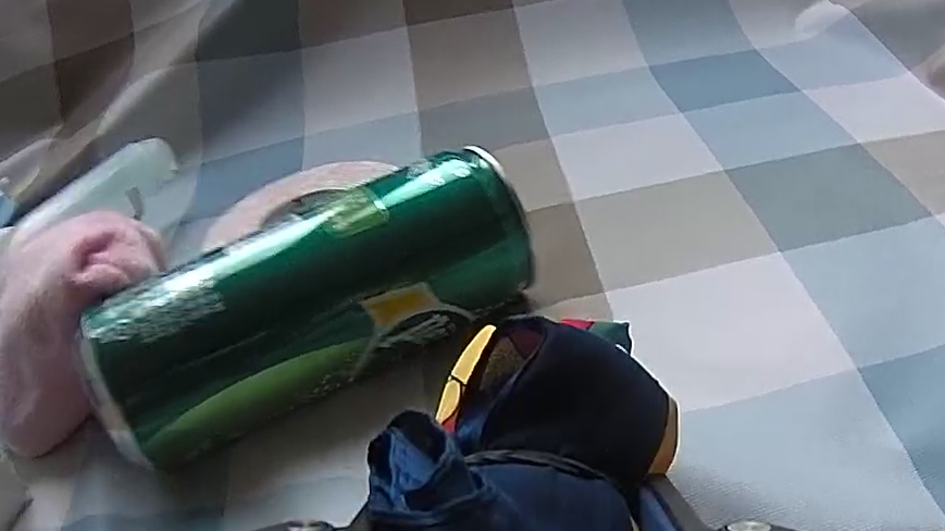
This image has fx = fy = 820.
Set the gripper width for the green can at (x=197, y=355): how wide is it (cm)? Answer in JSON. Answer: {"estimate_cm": 5}
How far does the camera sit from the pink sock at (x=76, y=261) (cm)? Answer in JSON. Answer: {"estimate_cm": 23}
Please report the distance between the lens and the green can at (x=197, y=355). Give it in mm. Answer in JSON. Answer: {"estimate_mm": 213}
